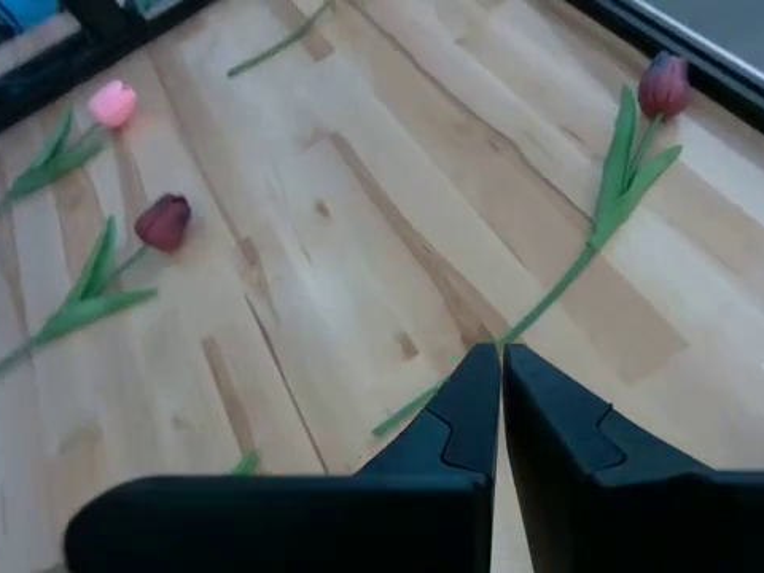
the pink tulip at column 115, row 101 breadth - 4.7 cm
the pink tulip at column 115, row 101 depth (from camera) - 50.8 cm
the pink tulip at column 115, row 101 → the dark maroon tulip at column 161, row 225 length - 19.6 cm
